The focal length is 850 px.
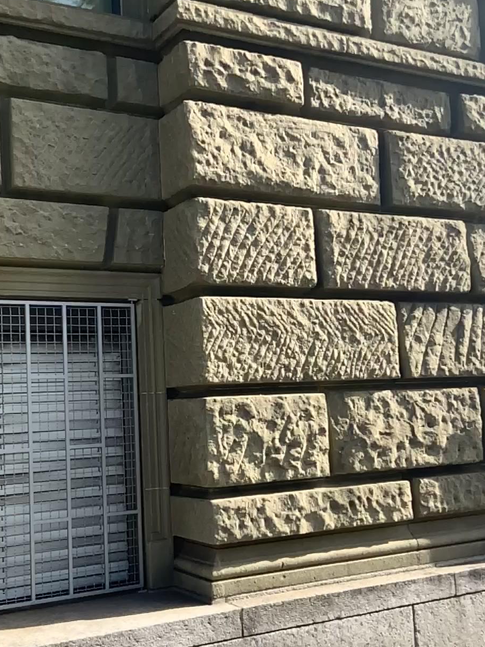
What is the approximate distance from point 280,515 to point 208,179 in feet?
5.76

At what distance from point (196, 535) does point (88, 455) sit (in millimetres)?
704

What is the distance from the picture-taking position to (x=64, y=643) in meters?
3.56

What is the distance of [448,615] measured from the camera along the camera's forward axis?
15.1 feet

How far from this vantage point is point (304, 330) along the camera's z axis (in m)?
4.57

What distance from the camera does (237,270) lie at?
441cm

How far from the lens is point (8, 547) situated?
4.24 metres

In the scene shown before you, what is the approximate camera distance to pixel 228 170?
4.44 meters

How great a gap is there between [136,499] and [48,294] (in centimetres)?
117

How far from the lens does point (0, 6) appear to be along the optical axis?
4.23 m

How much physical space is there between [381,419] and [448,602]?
1046 millimetres

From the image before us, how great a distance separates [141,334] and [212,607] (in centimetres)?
143

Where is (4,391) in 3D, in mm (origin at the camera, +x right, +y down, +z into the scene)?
(-1200, 341, 4270)

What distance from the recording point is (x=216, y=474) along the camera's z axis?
4.21m

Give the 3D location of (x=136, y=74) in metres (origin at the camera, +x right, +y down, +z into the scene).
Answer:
(-0.57, -1.34, 4.61)

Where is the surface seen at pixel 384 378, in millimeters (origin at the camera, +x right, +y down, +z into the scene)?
(800, 312, 4820)

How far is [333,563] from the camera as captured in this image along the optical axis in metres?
4.51
